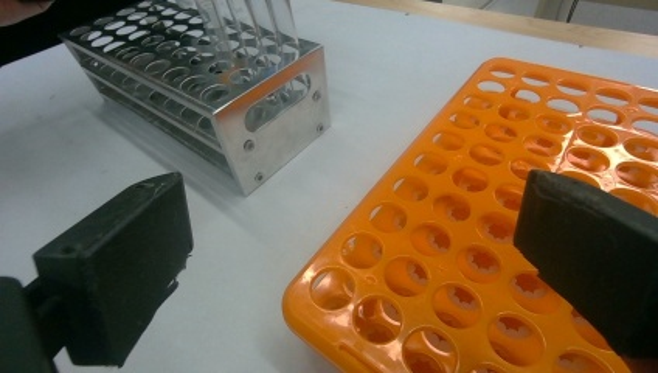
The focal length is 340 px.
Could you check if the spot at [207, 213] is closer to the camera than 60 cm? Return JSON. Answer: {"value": true}
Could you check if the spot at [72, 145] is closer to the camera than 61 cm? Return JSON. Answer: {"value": true}
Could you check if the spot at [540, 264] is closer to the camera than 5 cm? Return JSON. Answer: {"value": false}
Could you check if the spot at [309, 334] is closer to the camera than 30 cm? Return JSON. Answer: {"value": true}
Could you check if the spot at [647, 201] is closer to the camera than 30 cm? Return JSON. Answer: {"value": true}
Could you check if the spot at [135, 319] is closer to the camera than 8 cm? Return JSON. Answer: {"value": true}
